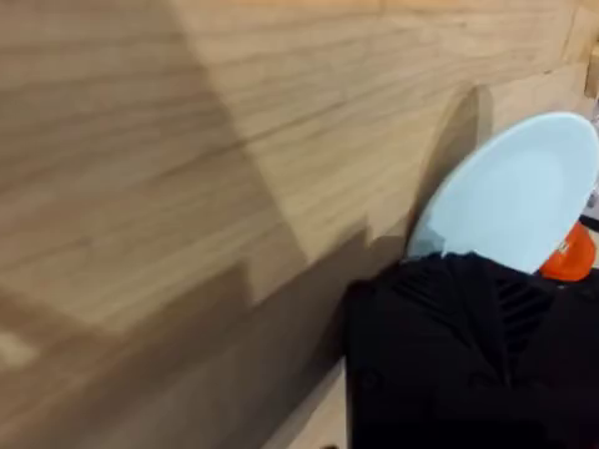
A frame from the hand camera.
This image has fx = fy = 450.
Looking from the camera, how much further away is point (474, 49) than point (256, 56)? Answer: Point (474, 49) is 0.093m farther back.
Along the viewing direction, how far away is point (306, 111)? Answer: I'd say 0.101m.
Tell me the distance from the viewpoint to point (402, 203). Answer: 0.175m or so.
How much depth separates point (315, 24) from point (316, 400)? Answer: My estimate is 0.072m.
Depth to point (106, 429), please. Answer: Around 0.085m.
